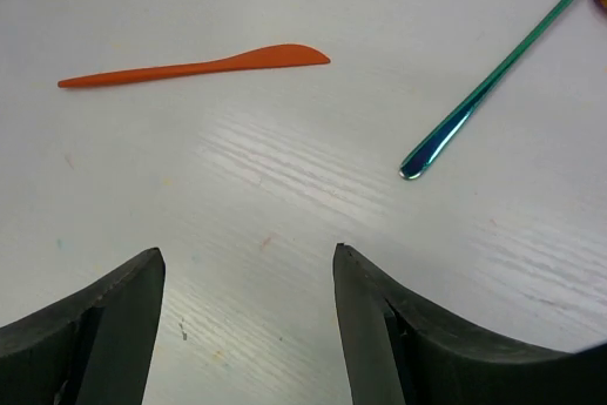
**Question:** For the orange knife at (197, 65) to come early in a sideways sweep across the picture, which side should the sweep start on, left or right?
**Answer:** left

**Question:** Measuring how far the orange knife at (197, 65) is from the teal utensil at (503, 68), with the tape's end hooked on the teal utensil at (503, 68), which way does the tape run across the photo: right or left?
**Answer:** left

